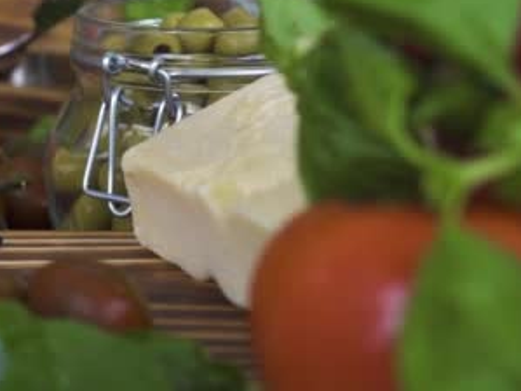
Operator: Along whichever side is longest, how long is the jar metal clasp at (161, 117) (centimeters)? No need to be exact.
Robot: 6 centimeters
Operator: Please work out how wide the block of cheese is. Give it in centimeters. No need to be exact.
Robot: 7 centimeters
